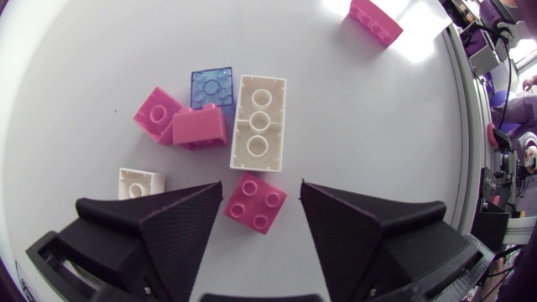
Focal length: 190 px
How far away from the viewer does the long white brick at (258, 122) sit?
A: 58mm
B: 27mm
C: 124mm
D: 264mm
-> C
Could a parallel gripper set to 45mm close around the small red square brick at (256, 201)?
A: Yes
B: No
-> A
